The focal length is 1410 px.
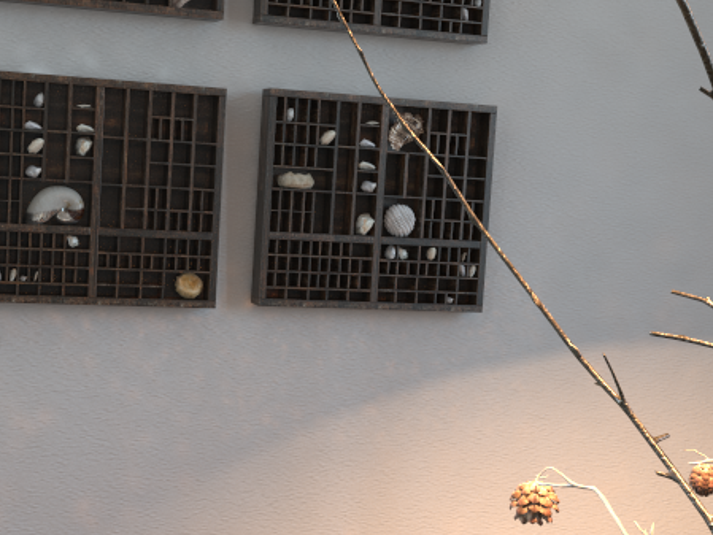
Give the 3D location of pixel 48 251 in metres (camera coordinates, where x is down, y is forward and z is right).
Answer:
(-0.03, 2.61, -0.57)

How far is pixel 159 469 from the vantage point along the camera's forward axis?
270 centimetres

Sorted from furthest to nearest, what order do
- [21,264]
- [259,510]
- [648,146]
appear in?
[648,146]
[259,510]
[21,264]

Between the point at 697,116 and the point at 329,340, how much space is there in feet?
3.11

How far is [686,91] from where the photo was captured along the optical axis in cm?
304

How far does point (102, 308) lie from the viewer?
266cm

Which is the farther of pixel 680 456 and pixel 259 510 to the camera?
pixel 680 456

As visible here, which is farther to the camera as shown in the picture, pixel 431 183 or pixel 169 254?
pixel 431 183

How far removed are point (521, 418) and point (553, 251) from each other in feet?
1.17

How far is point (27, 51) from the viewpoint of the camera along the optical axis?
260 centimetres

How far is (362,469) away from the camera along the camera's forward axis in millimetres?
2834

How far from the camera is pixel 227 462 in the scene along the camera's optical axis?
274cm

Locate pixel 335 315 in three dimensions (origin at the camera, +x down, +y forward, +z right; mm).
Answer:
(96, 2805, -41)

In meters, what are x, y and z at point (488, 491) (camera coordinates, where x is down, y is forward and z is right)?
(0.47, 2.92, 0.27)

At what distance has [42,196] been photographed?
8.40ft

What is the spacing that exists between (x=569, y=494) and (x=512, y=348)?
34cm

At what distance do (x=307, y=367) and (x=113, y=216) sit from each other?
0.49 m

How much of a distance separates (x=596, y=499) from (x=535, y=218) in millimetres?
619

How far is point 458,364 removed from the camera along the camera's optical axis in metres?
2.89

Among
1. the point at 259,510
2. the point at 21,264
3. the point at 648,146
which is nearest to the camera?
the point at 21,264

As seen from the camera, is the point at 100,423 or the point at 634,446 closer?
the point at 100,423

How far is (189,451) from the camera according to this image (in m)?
2.72

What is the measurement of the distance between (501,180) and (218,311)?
2.13 ft
